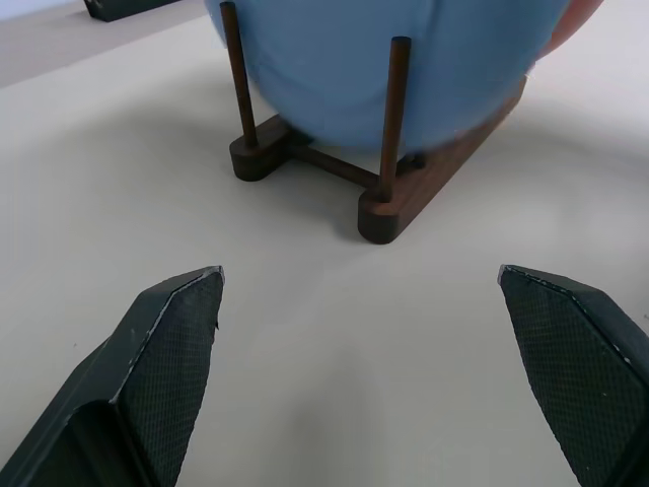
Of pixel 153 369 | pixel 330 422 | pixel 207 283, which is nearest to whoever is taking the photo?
pixel 153 369

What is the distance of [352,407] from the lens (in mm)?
145

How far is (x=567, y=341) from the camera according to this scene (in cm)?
7.5

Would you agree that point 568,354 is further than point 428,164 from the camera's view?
No

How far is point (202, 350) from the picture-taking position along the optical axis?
0.281 ft

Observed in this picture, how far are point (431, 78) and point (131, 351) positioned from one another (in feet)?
0.493

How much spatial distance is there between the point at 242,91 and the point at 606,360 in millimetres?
205

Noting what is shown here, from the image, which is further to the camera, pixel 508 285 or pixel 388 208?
pixel 388 208

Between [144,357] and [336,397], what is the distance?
3.91 inches

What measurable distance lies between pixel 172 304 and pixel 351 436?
0.305 feet

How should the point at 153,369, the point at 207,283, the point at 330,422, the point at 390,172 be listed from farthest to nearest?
1. the point at 390,172
2. the point at 330,422
3. the point at 207,283
4. the point at 153,369

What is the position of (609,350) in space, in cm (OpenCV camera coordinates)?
(4.6, 1.7, 6.3)

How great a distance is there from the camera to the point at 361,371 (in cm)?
15.5

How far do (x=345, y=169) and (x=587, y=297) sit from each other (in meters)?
0.174

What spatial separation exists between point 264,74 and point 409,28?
8.6 cm

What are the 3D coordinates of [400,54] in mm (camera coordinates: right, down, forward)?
(29, -73, 151)

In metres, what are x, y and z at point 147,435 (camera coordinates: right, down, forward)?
(-0.028, 0.030, 0.061)

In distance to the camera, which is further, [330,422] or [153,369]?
[330,422]

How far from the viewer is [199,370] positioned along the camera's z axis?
8.3 cm

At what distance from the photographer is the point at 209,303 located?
9.2cm

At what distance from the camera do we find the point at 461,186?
0.825 ft

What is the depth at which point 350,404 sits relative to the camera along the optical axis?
0.480 ft

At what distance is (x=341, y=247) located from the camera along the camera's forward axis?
0.214m
